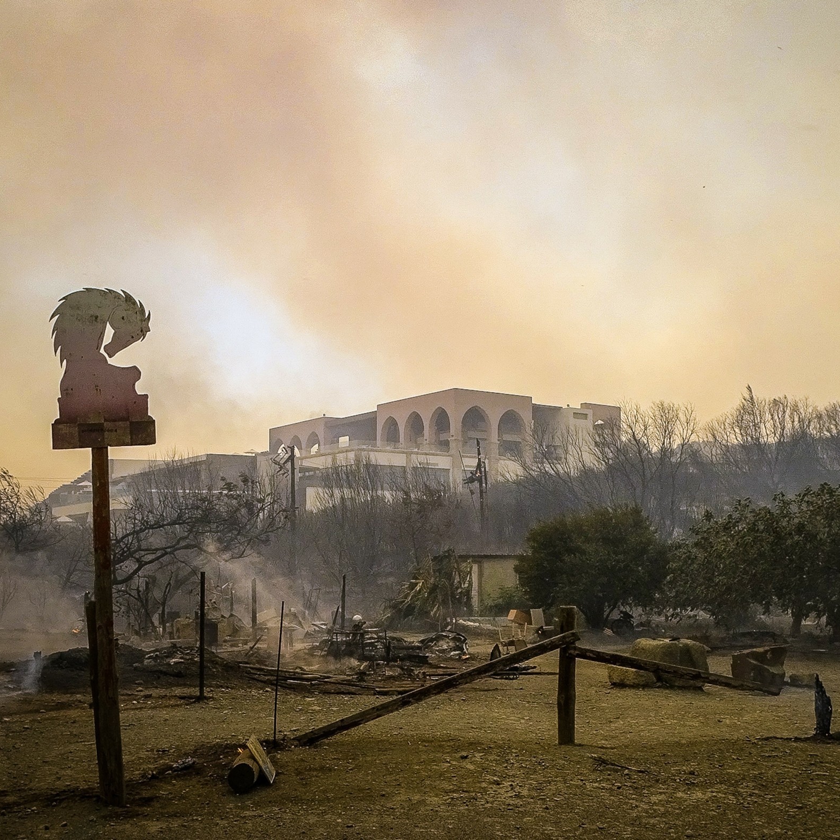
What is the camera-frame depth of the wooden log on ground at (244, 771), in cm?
711.3
